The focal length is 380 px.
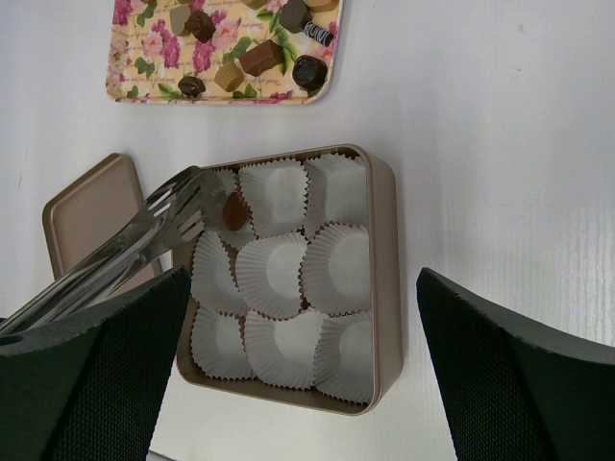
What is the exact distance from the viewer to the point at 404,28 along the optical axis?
0.286m

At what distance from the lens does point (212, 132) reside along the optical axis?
37.7 cm

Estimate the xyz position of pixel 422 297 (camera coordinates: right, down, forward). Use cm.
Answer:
(4.3, 2.6, 14.4)

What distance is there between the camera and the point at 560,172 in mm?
238

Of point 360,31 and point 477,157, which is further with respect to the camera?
point 360,31

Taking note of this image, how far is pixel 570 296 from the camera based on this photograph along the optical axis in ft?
0.772

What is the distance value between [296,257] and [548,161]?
7.81 inches

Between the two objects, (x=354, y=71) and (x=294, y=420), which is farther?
(x=294, y=420)

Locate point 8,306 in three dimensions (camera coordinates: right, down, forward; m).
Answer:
(-0.466, 0.120, 0.577)

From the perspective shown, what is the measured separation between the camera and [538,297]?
24.4cm

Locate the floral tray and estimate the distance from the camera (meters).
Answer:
[143, 58], 0.422 meters

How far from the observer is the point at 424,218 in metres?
0.279

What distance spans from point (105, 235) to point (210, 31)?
27.1 cm

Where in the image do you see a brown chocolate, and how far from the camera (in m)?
[233, 209], 0.343 m

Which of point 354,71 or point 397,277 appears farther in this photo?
point 354,71

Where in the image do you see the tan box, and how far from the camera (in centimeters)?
[385, 240], 26.0 centimeters

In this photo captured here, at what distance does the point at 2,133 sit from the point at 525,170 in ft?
2.361

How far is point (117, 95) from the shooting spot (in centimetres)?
43.5

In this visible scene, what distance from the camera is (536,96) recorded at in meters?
0.244

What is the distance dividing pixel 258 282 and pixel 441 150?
185 millimetres
